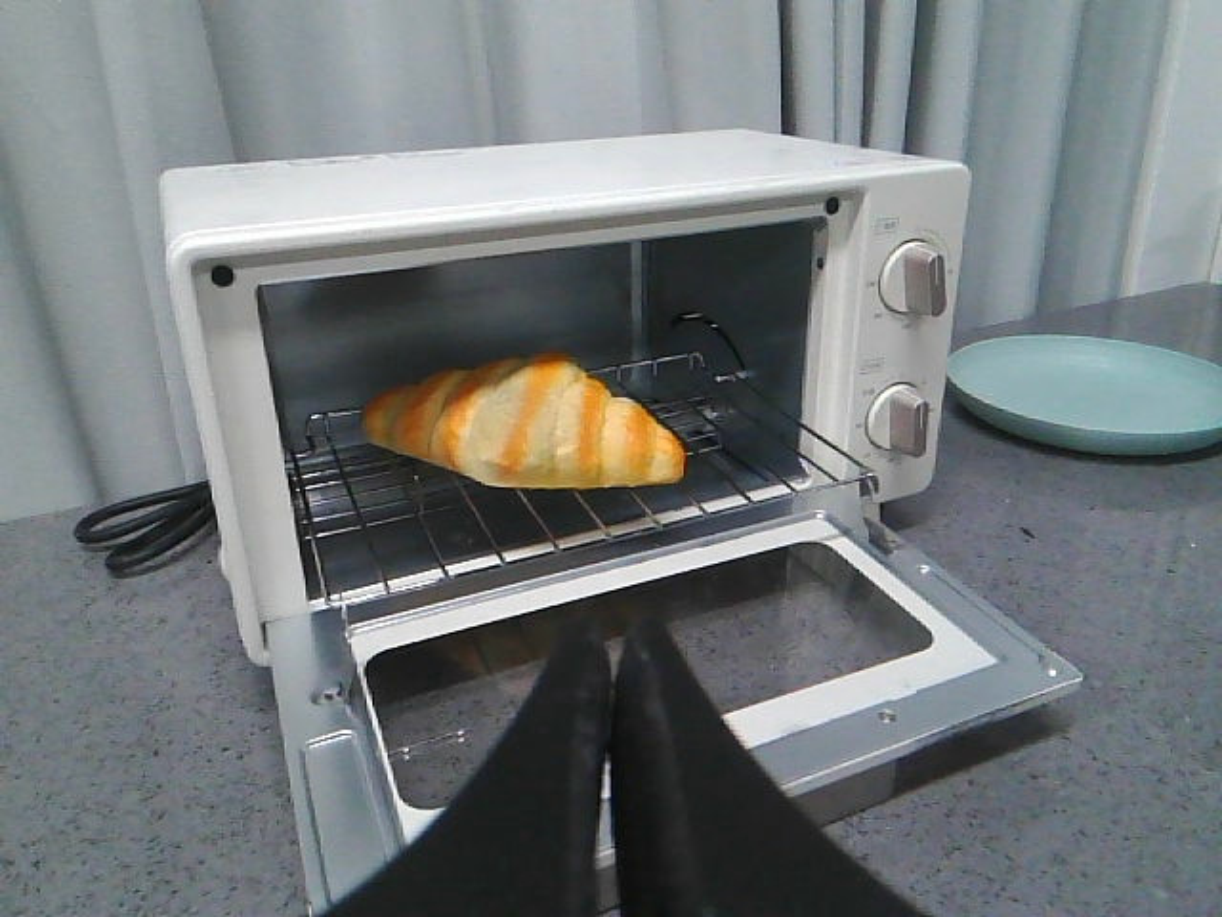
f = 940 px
> I'm about to grab the bread located at (531, 421). How wide is it? (Unit: cm)
5.8 cm wide.
> How far into the scene is the teal plate located at (1100, 396), counting from the camera? (Unit: cm)
It's 69.1 cm away.
> I want to know how far the bread located at (531, 421) is from the camera. (Unit: cm)
About 40.5 cm.
